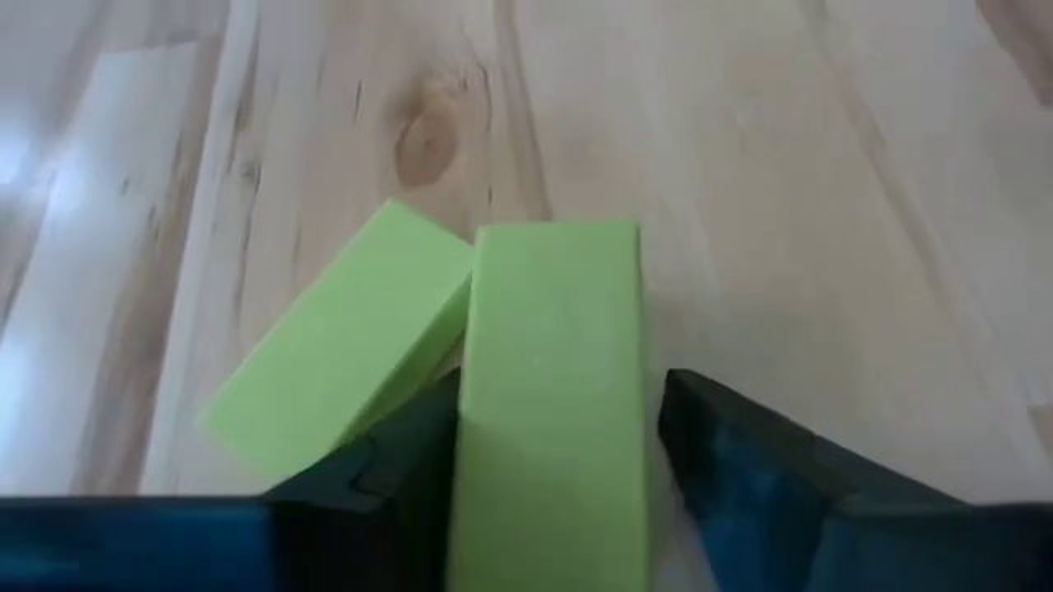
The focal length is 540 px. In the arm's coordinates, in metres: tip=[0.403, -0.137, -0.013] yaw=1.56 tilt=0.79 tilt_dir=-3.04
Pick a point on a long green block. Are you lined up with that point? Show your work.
Long green block: at (550, 397)
Where the gripper would land, going straight down: (579, 393)
Gap right in the image ~ -0.003 m
Gap up in the image ~ -0.009 m
Image right, in the arm's axes = (cos(yaw), sin(yaw)) = (cos(1.56), sin(1.56)) = (0.011, 1.000)
Image up, in the arm's axes = (-sin(yaw), cos(yaw)) = (-1.000, 0.011)
Move = gap right * image right + gap up * image up = -0.003 * (0.011, 1.000) + (-0.009) * (-1.000, 0.011) = (0.009, -0.003) m
Target = tip + move = (0.403, -0.137) + (0.009, -0.003) = (0.412, -0.140) m
Length of the move = sqrt(0.009**2 + (-0.003)**2) = 0.009 m
Lined up (within 0.02 m)? 0.009 < 0.02, so yes
